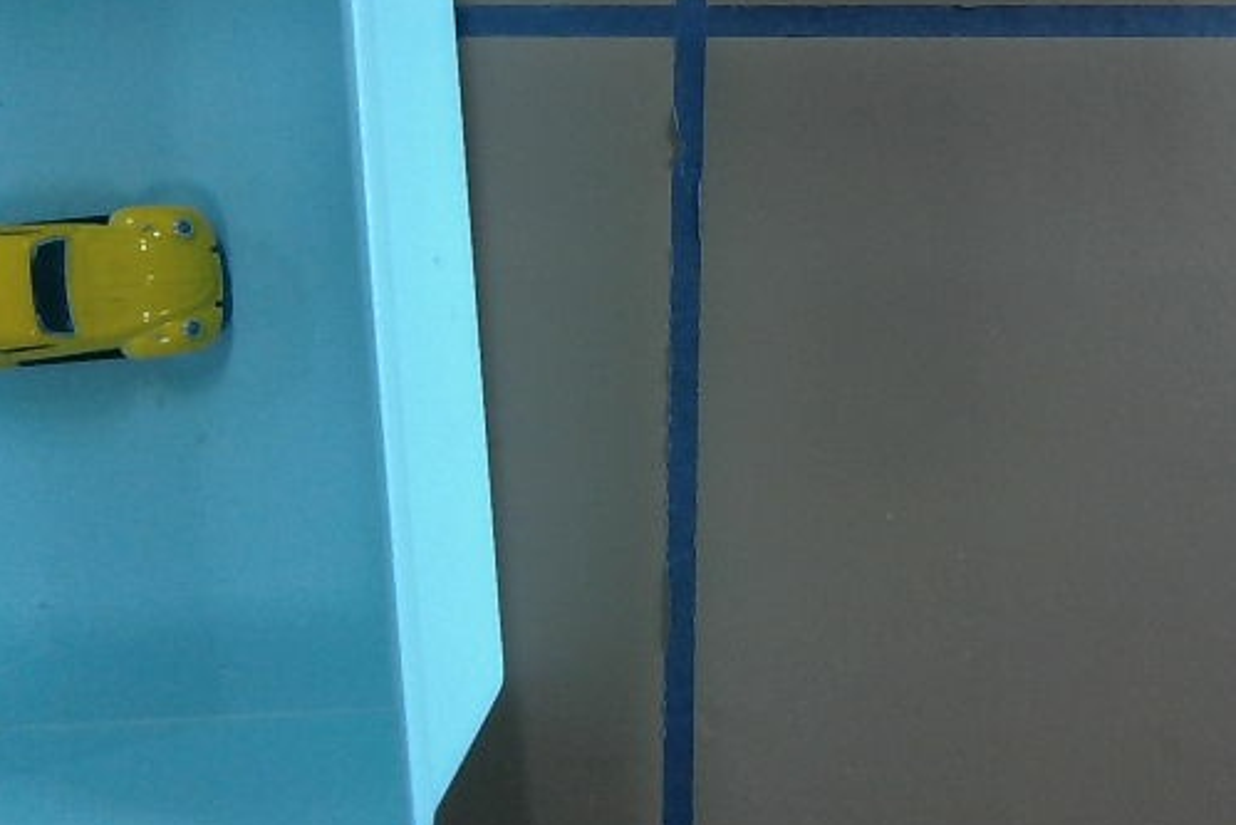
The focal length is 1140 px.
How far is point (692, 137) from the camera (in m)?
0.377
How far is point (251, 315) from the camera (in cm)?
38.2
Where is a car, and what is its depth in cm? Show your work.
Location: (125, 286)
Edges: (104, 215), (113, 356)
Size in the image = √((113 − 104)² + (356 − 215)²) = 141 px
Real size ≈ 4.5 cm
Depth = focal length × real size / size in the image = 1140 × 4.5 / 141 = 36.4 cm
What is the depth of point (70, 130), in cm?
38.3
